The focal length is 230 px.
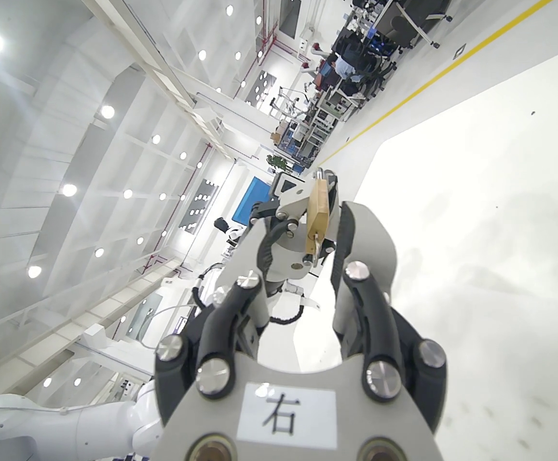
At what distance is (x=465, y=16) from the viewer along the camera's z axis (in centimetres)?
198.2

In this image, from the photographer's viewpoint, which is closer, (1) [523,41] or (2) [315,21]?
(1) [523,41]

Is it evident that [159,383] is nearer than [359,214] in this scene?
Yes

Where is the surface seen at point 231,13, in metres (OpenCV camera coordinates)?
(-1.134, -5.193, 5.085)

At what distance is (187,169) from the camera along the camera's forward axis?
22.471ft

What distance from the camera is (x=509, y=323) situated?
0.18 metres

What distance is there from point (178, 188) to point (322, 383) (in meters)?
7.46

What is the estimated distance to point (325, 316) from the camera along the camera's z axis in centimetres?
54.9

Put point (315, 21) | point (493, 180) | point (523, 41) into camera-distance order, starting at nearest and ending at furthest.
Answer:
point (493, 180)
point (523, 41)
point (315, 21)

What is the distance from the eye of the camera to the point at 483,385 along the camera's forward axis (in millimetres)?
179

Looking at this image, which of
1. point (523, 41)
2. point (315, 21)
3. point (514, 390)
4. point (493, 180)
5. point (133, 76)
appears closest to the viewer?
point (514, 390)

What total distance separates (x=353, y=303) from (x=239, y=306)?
0.04m

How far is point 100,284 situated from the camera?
5573 millimetres

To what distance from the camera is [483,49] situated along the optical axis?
1.52 meters

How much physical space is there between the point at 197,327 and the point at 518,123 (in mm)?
388

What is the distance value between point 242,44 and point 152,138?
367.0 centimetres

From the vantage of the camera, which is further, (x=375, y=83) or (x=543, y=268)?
(x=375, y=83)

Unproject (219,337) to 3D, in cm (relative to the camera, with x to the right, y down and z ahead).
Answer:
(-2.0, 3.7, 8.2)

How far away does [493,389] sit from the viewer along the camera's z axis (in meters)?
0.17

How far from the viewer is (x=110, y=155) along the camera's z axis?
431.4 centimetres

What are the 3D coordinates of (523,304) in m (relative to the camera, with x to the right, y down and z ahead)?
(0.208, 0.064, 0.175)

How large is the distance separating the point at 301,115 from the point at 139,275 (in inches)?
257.75

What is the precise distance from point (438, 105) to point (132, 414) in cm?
267.7
